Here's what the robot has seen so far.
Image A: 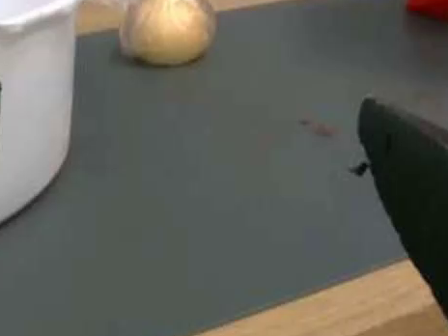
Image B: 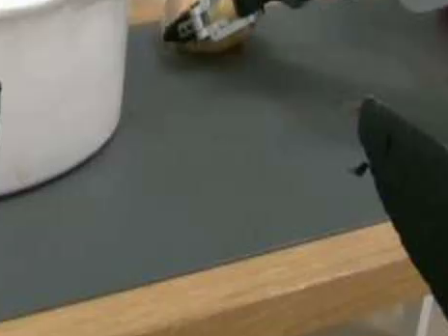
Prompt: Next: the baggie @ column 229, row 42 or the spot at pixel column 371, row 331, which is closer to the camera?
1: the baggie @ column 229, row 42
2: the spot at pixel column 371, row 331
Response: 1

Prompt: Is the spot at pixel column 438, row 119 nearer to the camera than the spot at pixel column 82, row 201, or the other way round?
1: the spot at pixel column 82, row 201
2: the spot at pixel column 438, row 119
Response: 1

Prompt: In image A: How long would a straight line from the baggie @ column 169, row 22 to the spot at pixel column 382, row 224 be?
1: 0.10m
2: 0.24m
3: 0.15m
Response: 2

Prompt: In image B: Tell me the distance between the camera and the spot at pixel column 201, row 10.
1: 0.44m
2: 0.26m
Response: 1

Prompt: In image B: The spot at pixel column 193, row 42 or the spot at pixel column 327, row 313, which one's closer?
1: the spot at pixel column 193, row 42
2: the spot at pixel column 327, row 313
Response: 2

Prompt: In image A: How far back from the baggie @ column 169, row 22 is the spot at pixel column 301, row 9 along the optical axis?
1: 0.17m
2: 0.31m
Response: 1

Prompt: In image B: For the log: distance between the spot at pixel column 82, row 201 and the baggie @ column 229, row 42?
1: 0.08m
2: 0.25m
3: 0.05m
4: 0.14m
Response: 2

